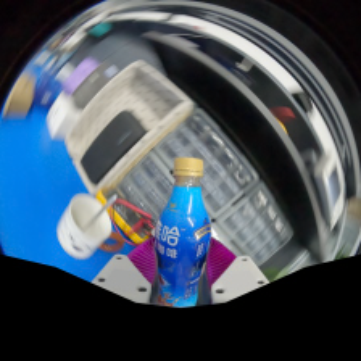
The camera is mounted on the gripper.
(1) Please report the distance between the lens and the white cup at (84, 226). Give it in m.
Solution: 0.184 m
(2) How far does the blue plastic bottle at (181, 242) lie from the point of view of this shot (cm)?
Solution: 9.7 cm
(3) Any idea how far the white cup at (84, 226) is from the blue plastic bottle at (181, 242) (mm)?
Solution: 186 mm
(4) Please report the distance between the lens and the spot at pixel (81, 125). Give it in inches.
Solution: 14.0 in
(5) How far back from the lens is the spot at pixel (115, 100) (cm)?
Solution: 38.9 cm
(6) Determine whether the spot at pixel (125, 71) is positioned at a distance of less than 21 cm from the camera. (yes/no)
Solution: No
